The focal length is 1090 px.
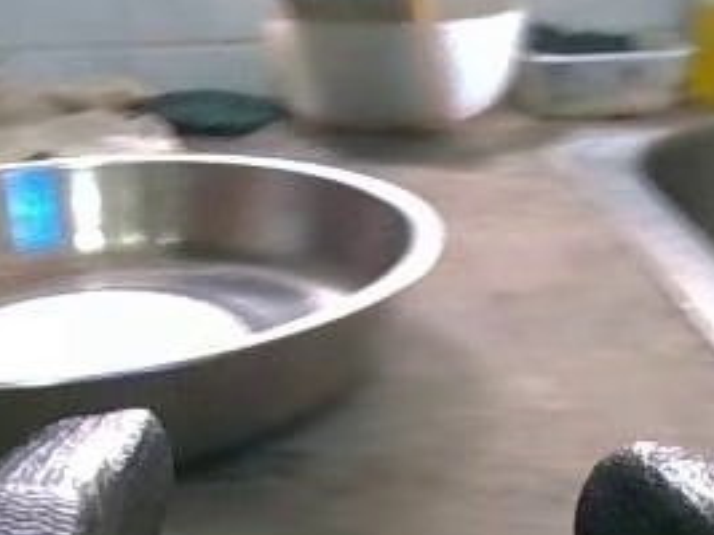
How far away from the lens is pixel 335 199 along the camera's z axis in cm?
32.3

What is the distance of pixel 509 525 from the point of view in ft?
0.670

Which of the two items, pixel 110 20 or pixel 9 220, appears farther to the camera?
pixel 110 20

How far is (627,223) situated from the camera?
0.397 metres

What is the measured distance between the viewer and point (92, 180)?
341 millimetres

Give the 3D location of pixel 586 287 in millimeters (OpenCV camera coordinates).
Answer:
(70, 7, 332)

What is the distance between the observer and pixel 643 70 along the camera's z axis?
56.3cm

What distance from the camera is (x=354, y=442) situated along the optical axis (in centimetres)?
23.7

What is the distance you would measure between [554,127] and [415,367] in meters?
0.303

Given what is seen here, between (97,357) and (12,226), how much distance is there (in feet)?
0.245

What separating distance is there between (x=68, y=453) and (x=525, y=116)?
514mm

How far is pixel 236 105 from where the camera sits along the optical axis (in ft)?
1.939

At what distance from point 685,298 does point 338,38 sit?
25.5cm

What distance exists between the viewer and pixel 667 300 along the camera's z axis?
12.70 inches

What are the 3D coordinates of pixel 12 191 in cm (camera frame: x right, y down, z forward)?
(-10.6, -2.3, 33.3)

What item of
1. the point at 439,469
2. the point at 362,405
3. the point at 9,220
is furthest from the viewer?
the point at 9,220

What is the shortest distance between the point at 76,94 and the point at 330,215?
12.44 inches

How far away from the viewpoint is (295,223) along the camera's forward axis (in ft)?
1.080

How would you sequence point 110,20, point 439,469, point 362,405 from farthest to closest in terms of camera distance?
point 110,20
point 362,405
point 439,469

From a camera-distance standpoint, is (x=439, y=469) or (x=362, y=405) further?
(x=362, y=405)

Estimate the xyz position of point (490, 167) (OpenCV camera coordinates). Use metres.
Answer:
(0.058, -0.043, 0.482)

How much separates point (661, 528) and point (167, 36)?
58.3cm
